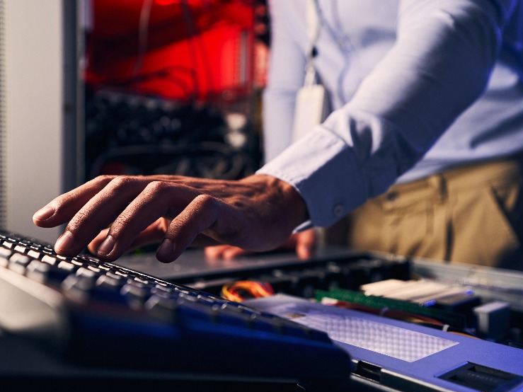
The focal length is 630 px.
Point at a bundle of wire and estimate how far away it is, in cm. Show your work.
Pixel: (246, 290)
Edge pixels: (221, 291), (272, 289)
Apparent size = √((272 - 221)² + (291 - 289)²) = 51 px
True size ≈ 7.0 cm
Depth = focal length · true size / apparent size = 630 · 7.0 / 51 = 86.5 cm
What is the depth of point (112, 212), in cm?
75.2
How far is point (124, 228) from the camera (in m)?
0.73
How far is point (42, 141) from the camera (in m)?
1.15
